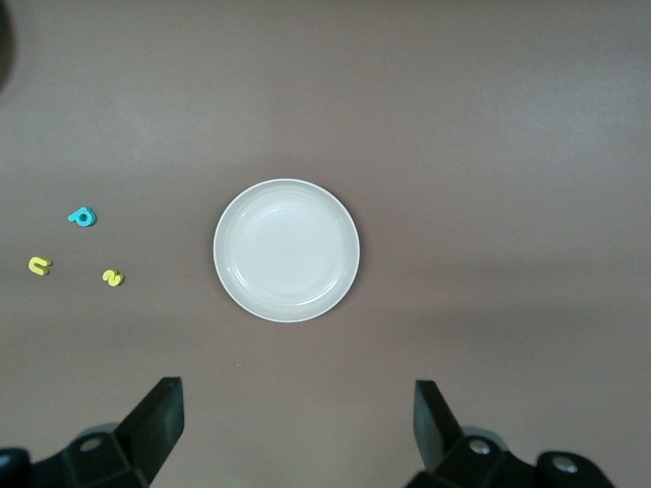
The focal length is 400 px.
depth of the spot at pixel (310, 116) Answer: Approximately 20.8 inches
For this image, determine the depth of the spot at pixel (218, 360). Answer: Approximately 23.2 inches
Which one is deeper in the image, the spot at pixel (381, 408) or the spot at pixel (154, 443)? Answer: The spot at pixel (381, 408)
